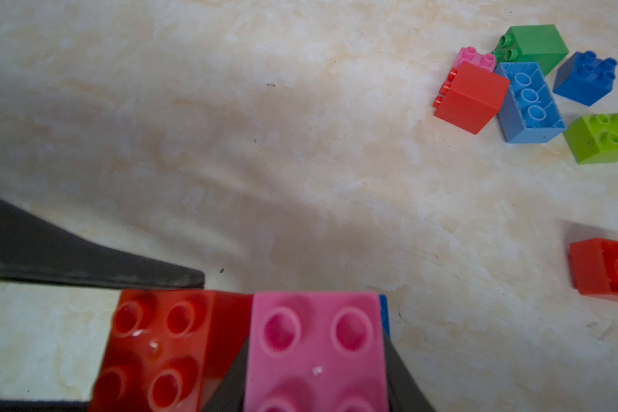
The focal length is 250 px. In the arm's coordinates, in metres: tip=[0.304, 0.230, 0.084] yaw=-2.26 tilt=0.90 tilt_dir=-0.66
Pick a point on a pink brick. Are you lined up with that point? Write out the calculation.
Pink brick: pixel (315, 363)
Going straight down, the gripper lands at: (318, 328)
Offset right in the picture ~ 0.000 m
Offset up in the picture ~ -0.004 m
Picture right, in the arm's axes = (cos(yaw), sin(yaw)) = (cos(-2.26), sin(-2.26)) = (-0.636, -0.772)
Picture up, in the arm's axes = (-sin(yaw), cos(yaw)) = (0.772, -0.636)
Move = offset right * picture right + offset up * picture up = 0.000 * (-0.636, -0.772) + (-0.004) * (0.772, -0.636) = (-0.003, 0.003) m
New position = tip + move = (0.304, 0.230) + (-0.003, 0.003) = (0.301, 0.233) m
Distance to move = sqrt((-0.003)**2 + 0.003**2) = 0.004 m
Lined up (within 0.02 m)? 0.004 < 0.02, so yes
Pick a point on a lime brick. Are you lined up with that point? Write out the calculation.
Lime brick: pixel (603, 140)
Going straight down, the gripper lands at: (318, 328)
Offset right in the picture ~ 0.209 m
Offset up in the picture ~ 0.115 m
Picture right, in the arm's axes = (cos(yaw), sin(yaw)) = (cos(-2.26), sin(-2.26)) = (-0.636, -0.772)
Picture up, in the arm's axes = (-sin(yaw), cos(yaw)) = (0.772, -0.636)
Move = offset right * picture right + offset up * picture up = 0.209 * (-0.636, -0.772) + 0.115 * (0.772, -0.636) = (-0.044, -0.234) m
New position = tip + move = (0.304, 0.230) + (-0.044, -0.234) = (0.260, -0.004) m
Distance to move = sqrt((-0.044)**2 + (-0.234)**2) = 0.238 m
Lined up (within 0.02 m)? 0.238 >= 0.02, so no
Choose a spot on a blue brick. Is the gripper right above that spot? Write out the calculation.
Blue brick: pixel (528, 116)
Going straight down, the gripper lands at: (318, 328)
Offset right in the picture ~ 0.161 m
Offset up in the picture ~ 0.136 m
Picture right, in the arm's axes = (cos(yaw), sin(yaw)) = (cos(-2.26), sin(-2.26)) = (-0.636, -0.772)
Picture up, in the arm's axes = (-sin(yaw), cos(yaw)) = (0.772, -0.636)
Move = offset right * picture right + offset up * picture up = 0.161 * (-0.636, -0.772) + 0.136 * (0.772, -0.636) = (0.003, -0.211) m
New position = tip + move = (0.304, 0.230) + (0.003, -0.211) = (0.307, 0.019) m
Distance to move = sqrt(0.003**2 + (-0.211)**2) = 0.211 m
Lined up (within 0.02 m)? 0.211 >= 0.02, so no
